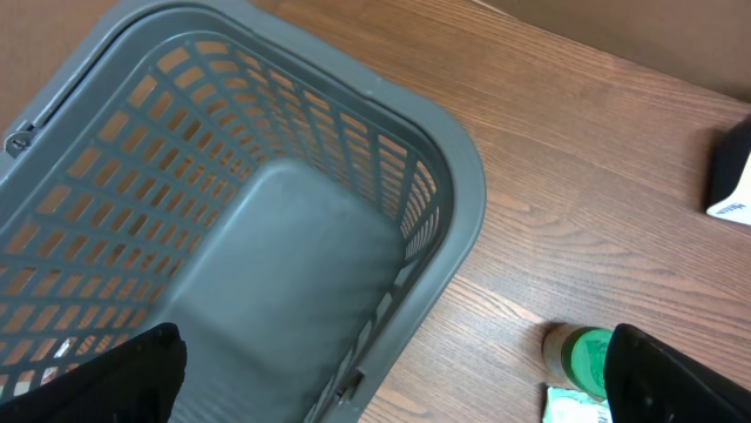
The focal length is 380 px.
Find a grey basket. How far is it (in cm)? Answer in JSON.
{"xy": [243, 188], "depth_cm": 50.3}
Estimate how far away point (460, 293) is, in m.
0.480
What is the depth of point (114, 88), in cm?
28.4
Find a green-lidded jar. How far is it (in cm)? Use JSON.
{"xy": [575, 346], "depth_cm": 37.7}
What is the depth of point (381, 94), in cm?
24.3
